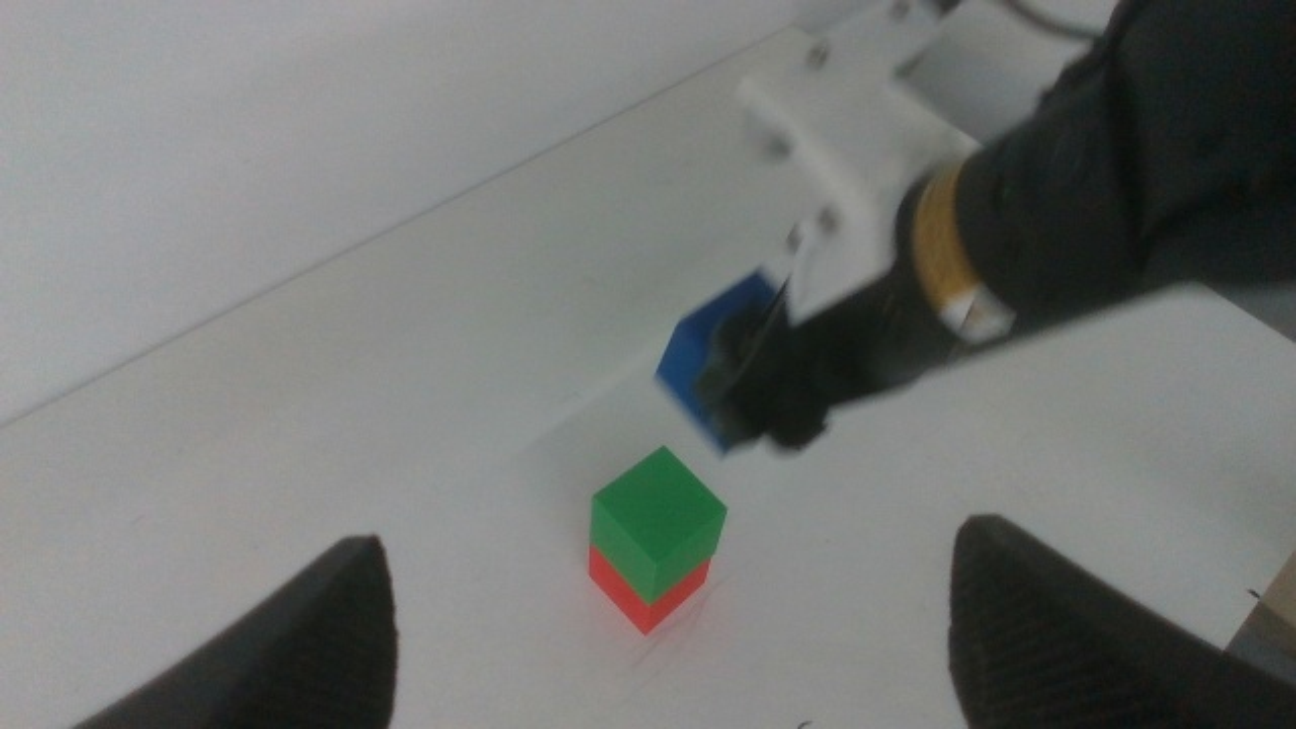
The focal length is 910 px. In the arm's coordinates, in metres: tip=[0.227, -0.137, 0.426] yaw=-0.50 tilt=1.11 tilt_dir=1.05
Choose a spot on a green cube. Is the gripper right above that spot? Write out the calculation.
Green cube: pixel (659, 505)
Going straight down, the gripper lands: below the image
Error right in the image ≈ 0.010 m
Error up in the image ≈ 0.205 m
Image right, in the arm's axes = (cos(yaw), sin(yaw)) = (cos(-0.50), sin(-0.50)) = (0.878, -0.479)
Image up, in the arm's axes = (-sin(yaw), cos(yaw)) = (0.479, 0.878)
Move = error right * image right + error up * image up = 0.010 * (0.878, -0.479) + 0.205 * (0.479, 0.878) = (0.107, 0.175) m
Goal = tip + move = (0.227, -0.137) + (0.107, 0.175) = (0.334, 0.038) m
Distance to move = sqrt(0.107^2 + 0.175^2) = 0.205 m
Lined up (within 0.02 m)? 0.205 >= 0.02, so no
